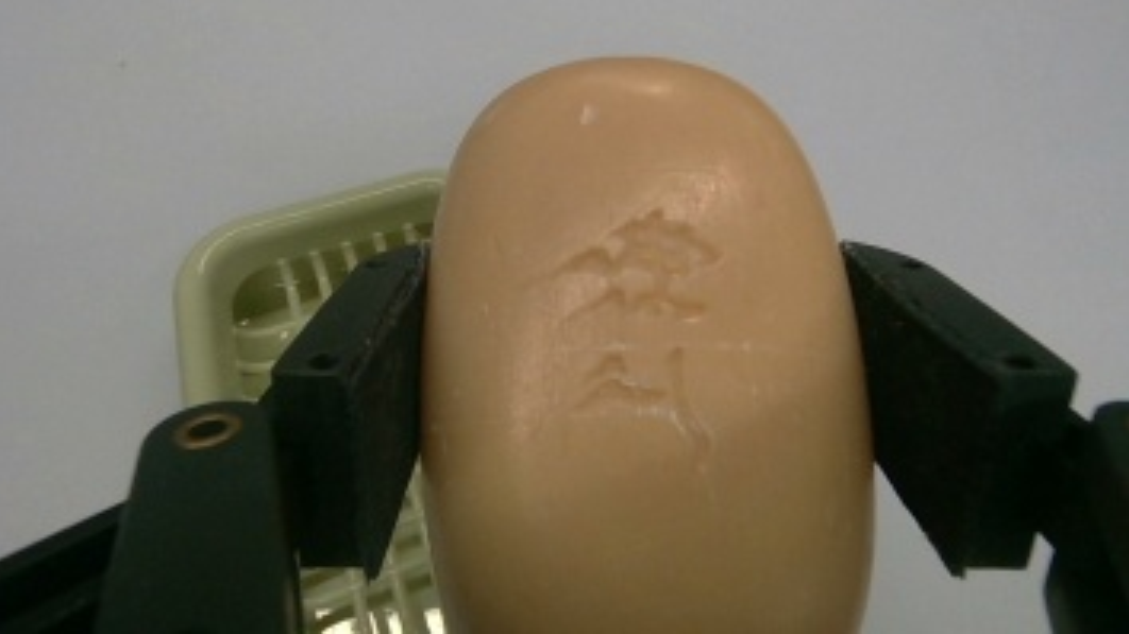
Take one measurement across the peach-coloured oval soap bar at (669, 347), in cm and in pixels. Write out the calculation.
True span ~ 5.2 cm
Opposite edges: (425, 347), (856, 347)
Span in the image = 856 - 425 = 431 px
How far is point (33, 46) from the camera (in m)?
0.25
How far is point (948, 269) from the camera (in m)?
0.22
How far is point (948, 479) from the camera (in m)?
0.07
